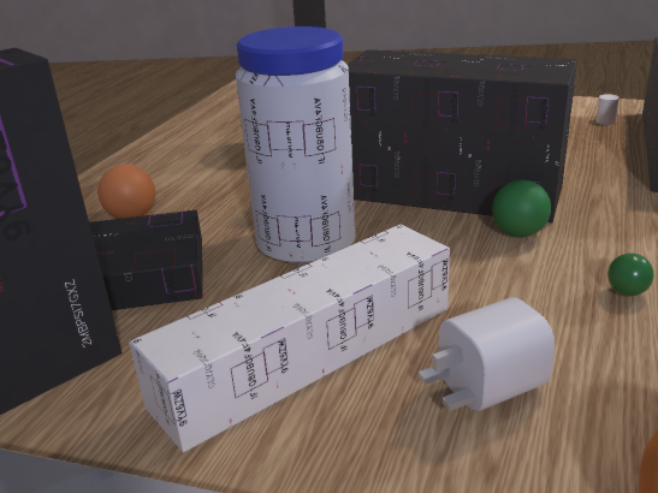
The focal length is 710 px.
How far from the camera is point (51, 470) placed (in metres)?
0.31

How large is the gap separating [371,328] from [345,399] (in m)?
0.04

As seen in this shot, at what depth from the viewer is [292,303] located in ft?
1.18

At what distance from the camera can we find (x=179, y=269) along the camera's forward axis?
43.8cm

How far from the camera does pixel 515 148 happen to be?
0.50 m

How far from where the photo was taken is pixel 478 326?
0.34 m

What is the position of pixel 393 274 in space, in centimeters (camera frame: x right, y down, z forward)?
(3.5, 1.5, 38.1)

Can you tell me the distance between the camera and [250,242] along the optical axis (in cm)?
51.4

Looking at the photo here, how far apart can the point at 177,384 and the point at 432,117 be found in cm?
28.5

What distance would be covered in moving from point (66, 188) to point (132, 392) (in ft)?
0.36

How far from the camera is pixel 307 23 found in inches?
90.11

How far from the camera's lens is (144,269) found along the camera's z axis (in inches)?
17.13

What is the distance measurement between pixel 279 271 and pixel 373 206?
115 millimetres

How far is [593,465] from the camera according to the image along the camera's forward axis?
311 mm

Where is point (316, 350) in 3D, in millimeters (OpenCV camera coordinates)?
(-6, 54, 364)

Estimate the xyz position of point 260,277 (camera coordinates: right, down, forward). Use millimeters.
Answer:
(-45, 20, 470)
